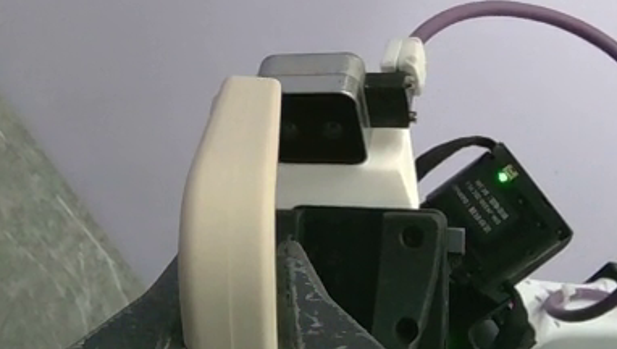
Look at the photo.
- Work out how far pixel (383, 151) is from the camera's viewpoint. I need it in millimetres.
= 280
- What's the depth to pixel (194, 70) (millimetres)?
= 825
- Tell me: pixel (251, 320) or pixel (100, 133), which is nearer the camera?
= pixel (251, 320)
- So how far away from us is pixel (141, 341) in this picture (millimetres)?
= 89
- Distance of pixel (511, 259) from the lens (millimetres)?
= 329
